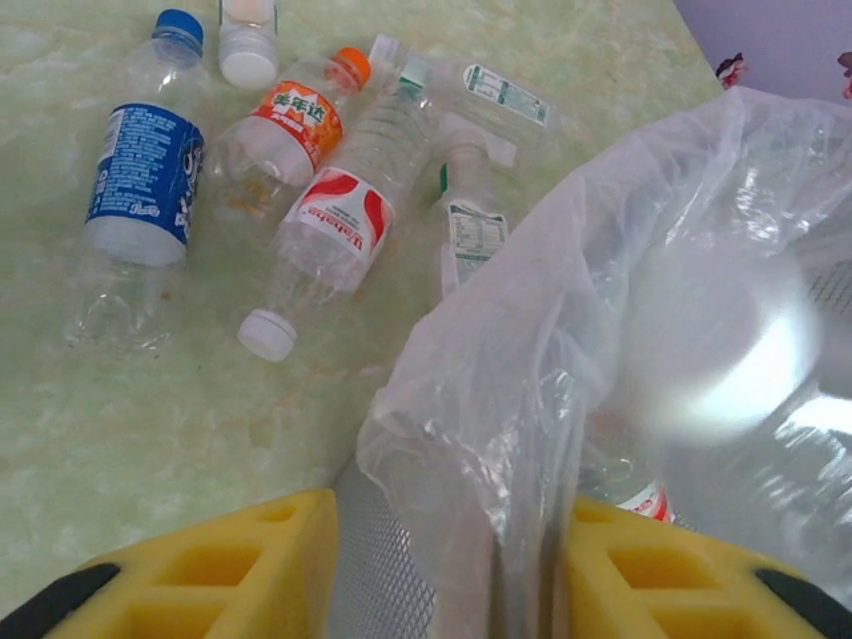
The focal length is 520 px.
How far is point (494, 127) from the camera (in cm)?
48.1
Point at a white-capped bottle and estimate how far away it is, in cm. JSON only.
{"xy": [333, 233], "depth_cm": 31.9}
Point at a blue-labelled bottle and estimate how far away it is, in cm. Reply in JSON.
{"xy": [131, 246], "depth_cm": 28.6}
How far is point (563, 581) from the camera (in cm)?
7.0
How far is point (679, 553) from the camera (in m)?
0.068
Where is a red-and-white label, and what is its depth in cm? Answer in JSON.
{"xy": [338, 205], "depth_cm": 32.5}
